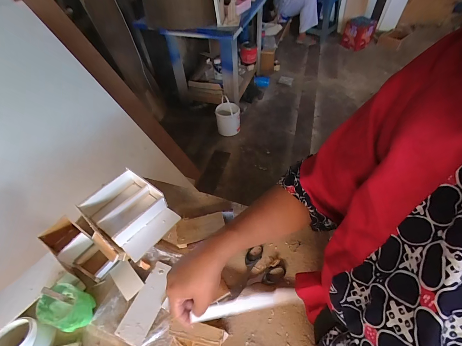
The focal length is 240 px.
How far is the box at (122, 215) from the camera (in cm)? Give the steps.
Edges: (105, 185), (154, 245)
Actual size ≈ 16.1 cm
Size in the image = √((154 - 105)² + (245 - 185)²) = 77 px
Distance = focal length · actual size / size in the image = 240 · 16.1 / 77 = 50.2 cm
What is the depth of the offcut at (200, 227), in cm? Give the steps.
Edges: (176, 233), (225, 223)
Actual size ≈ 10.7 cm
Size in the image = √((225 - 176)² + (233 - 223)²) = 50 px
Distance = focal length · actual size / size in the image = 240 · 10.7 / 50 = 51.4 cm
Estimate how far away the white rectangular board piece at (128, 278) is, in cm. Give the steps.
Edges: (115, 264), (136, 294)
Actual size ≈ 6.8 cm
Size in the image = √((136 - 115)² + (294 - 264)²) = 37 px
Distance = focal length · actual size / size in the image = 240 · 6.8 / 37 = 44.1 cm
